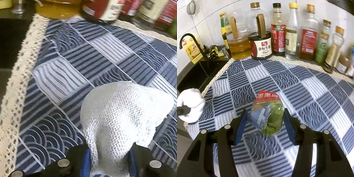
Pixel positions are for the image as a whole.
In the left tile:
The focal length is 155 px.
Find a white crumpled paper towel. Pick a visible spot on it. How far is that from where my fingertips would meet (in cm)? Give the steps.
Where the fingertips would meet: at (110, 136), depth ≈ 13.1 cm
White crumpled paper towel: at (125, 121), depth ≈ 9.6 cm
Ahead = object depth − fingertip depth = 9.6 − 13.1 = -3.5 cm
Right of the fingertips ≈ 0.9 cm
Down from the fingertips ≈ -1.9 cm
Straight-line distance = √(ahead² + right² + down²) = √((-3.5)² + 0.9² + (-1.9)²) = 4.1 cm
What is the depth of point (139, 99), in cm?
10.9
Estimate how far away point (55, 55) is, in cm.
26.2
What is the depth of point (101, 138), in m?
0.093
